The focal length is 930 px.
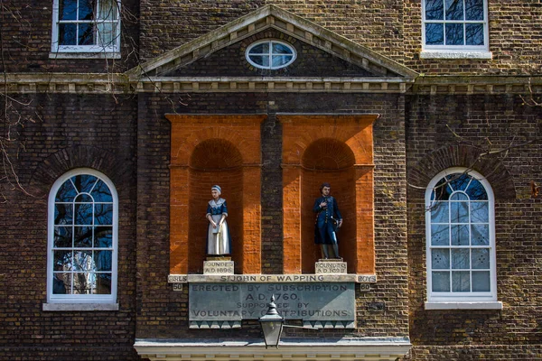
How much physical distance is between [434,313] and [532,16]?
6210 millimetres

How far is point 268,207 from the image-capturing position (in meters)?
17.4

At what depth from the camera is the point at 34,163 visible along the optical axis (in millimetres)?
17766

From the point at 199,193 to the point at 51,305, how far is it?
3444mm

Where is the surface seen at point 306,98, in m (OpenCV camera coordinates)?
(0.67, -1.54, 17.66)

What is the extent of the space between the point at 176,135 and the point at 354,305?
4557mm

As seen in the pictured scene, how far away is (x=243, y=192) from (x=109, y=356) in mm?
3901

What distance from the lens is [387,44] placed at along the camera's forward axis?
18031 millimetres

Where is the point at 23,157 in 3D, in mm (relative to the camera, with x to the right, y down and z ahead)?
(-4716, -438, 17781)

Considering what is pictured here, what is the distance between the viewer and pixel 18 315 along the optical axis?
56.9 ft

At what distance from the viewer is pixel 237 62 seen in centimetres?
1772

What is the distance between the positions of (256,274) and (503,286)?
470 centimetres

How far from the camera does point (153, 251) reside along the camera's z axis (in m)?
17.2

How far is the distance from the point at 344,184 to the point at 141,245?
13.2 feet

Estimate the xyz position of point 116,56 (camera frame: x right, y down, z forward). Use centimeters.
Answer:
(-300, -242, 1819)

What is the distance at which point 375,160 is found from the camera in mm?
17609

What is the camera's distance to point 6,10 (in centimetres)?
1814

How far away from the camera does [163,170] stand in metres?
17.5
